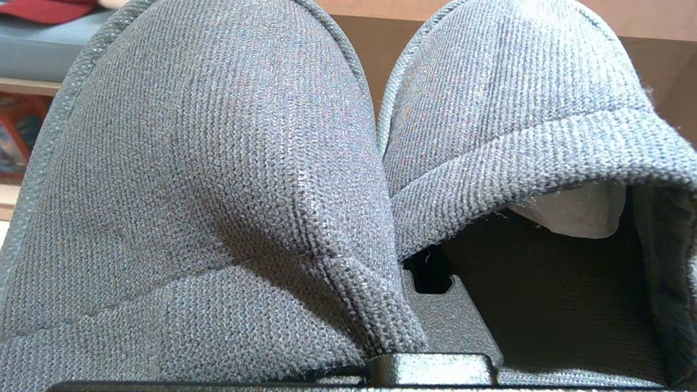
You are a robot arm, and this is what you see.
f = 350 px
What's the range from the camera to the spot at x=20, y=63?
[1] 32.1 cm
[2] 70.3 cm
[3] 153.9 cm
=> [2] 70.3 cm
